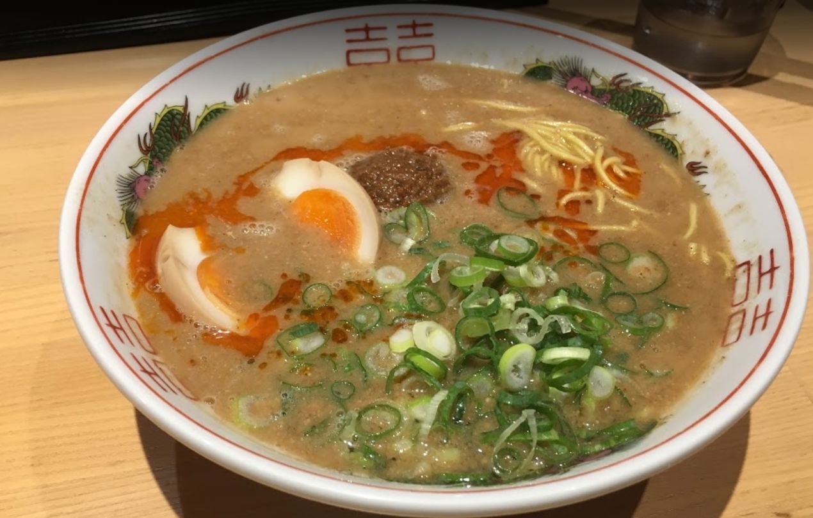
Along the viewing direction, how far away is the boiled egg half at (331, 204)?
~29.6 centimetres.

